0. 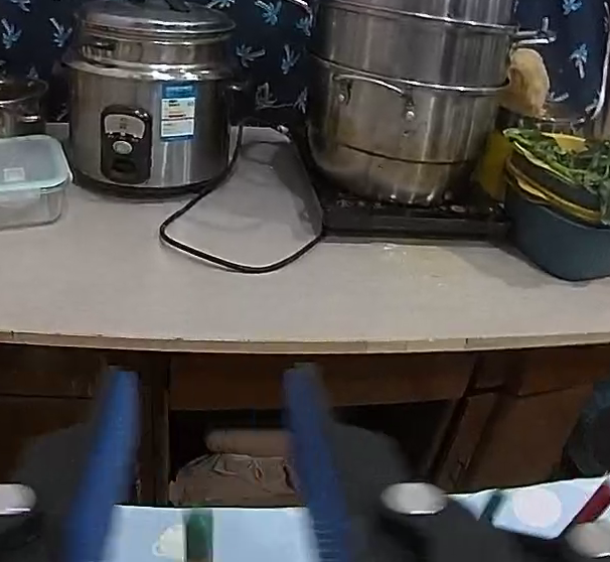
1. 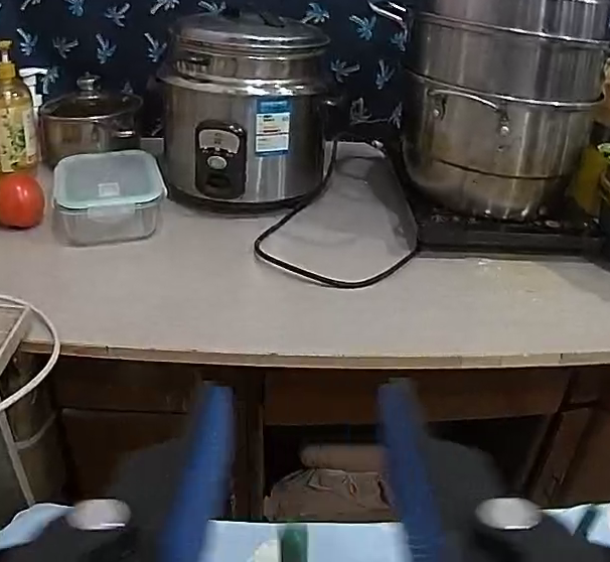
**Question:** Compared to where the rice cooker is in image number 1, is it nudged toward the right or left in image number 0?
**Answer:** Left

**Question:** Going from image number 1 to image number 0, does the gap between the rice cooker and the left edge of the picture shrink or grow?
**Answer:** Shrink

